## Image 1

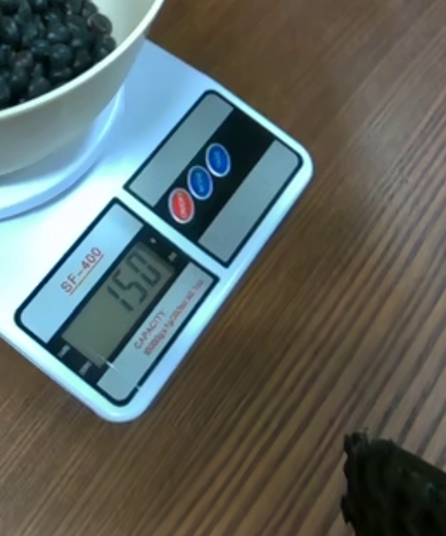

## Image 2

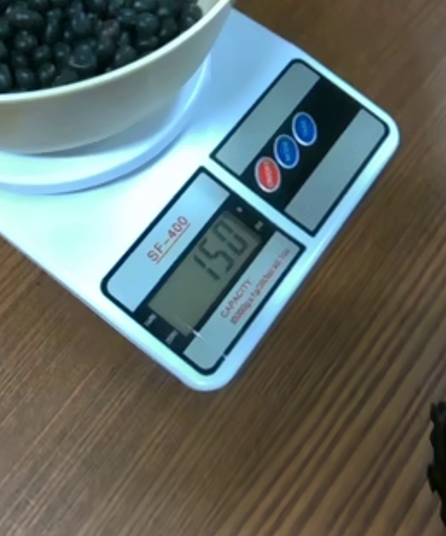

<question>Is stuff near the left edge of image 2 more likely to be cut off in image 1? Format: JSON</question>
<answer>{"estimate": "yes"}</answer>
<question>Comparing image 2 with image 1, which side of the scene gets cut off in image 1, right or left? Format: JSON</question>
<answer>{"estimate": "left"}</answer>
